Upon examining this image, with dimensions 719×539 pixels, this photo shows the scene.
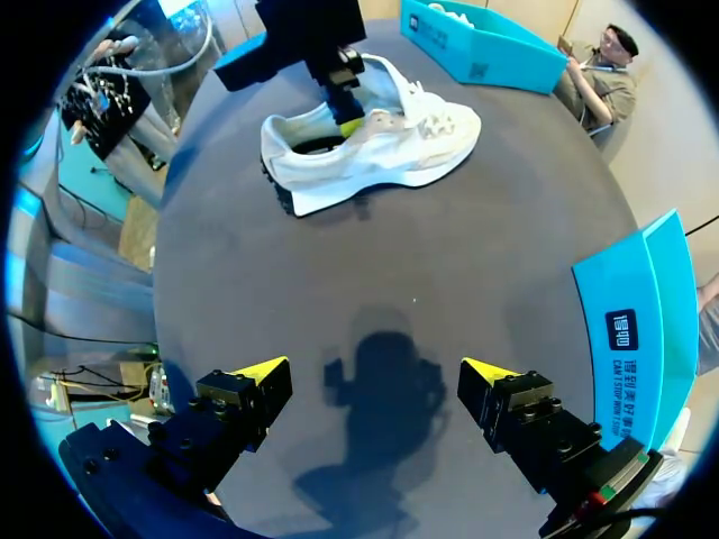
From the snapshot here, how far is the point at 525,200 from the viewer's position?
0.281m

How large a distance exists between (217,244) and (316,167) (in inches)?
7.44

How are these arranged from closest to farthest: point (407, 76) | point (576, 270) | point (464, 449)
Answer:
point (464, 449)
point (576, 270)
point (407, 76)

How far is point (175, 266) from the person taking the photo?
0.900ft

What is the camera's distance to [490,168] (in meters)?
0.292

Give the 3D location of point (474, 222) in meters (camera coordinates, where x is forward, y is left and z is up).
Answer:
(0.274, -0.125, 0.067)

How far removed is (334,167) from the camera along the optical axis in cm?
21.7

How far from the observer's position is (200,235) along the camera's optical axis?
283 mm

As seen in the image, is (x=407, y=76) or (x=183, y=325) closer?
(x=183, y=325)

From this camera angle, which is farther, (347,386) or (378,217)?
(378,217)

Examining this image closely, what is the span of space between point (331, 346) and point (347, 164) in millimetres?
193

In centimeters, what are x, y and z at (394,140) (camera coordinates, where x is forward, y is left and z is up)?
(21.3, -2.0, 13.8)

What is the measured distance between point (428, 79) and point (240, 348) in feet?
1.863

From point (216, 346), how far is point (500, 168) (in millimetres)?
471

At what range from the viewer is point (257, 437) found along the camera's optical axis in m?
0.069

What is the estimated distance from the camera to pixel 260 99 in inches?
13.79

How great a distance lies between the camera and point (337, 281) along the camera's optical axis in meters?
0.263

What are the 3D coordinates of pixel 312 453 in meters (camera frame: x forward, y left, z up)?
(0.219, 0.075, -0.213)

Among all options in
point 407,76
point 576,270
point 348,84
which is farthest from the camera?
point 407,76

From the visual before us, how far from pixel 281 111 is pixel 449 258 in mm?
391

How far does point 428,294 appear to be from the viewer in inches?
10.14

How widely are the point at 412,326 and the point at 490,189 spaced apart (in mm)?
214

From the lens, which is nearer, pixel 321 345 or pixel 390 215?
pixel 321 345
